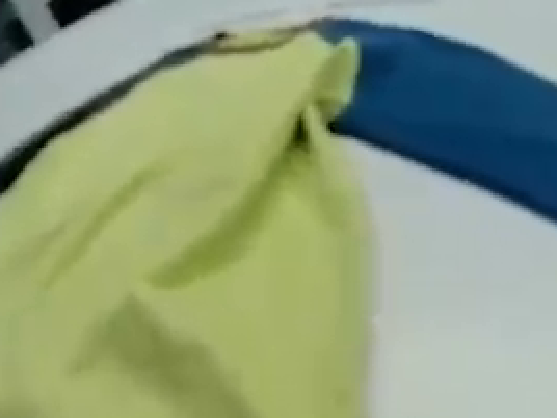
As far as I can tell, the surface at (383, 356) is 144 millimetres from the camera.
Out of the surface at (125, 288) and the surface at (377, 152), the one further from the camera is the surface at (377, 152).
As far as I can tell, the surface at (48, 150) is 394 millimetres from the camera.
